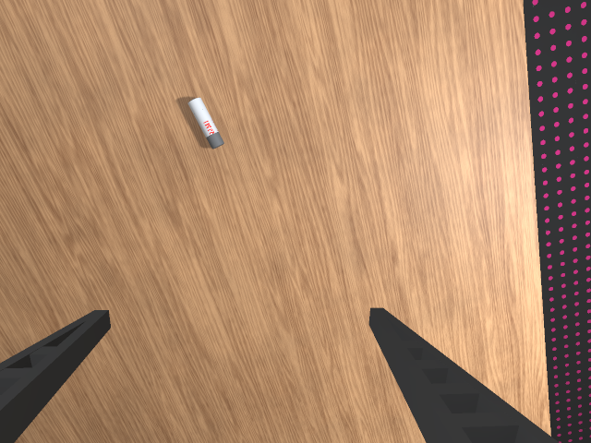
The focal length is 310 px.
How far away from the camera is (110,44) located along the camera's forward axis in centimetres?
30.3

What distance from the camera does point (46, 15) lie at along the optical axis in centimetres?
29.5

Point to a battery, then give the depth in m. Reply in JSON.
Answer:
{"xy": [206, 123], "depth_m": 0.310}

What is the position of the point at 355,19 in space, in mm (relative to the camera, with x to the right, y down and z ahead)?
(58, -197, 300)

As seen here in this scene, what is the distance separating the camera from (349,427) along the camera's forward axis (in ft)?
1.433

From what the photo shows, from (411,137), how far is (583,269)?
1293mm

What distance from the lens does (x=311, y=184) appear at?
0.343m

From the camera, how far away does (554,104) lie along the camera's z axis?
3.270 ft

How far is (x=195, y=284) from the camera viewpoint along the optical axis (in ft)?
1.226

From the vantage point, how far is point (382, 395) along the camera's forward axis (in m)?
0.422

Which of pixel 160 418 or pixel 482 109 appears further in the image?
pixel 160 418

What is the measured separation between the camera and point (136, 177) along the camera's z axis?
1.109ft

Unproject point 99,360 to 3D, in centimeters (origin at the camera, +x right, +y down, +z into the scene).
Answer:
(-25.6, 18.1, 40.1)

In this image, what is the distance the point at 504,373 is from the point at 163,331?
0.455m

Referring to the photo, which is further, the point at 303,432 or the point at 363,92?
the point at 303,432

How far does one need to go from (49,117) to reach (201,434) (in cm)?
44.4

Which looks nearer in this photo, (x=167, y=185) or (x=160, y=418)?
(x=167, y=185)

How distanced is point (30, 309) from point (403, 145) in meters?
0.485
